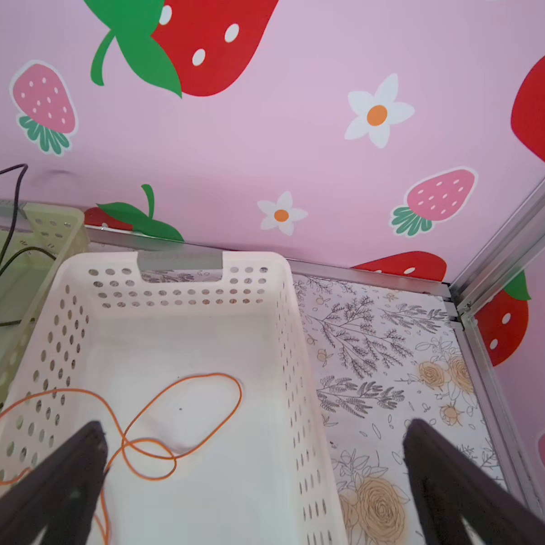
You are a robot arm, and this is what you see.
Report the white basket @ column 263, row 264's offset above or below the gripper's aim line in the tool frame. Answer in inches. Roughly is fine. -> Down: 2 inches
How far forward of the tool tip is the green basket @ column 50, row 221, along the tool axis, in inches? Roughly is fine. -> Approx. 10 inches
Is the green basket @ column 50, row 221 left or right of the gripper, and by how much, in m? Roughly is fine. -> Left: 0.21 metres
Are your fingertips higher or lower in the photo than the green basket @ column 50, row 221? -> Lower
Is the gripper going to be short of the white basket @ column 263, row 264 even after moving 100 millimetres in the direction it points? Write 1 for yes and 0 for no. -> 1
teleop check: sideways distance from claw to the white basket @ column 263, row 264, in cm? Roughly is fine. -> Right: 1 centimetre
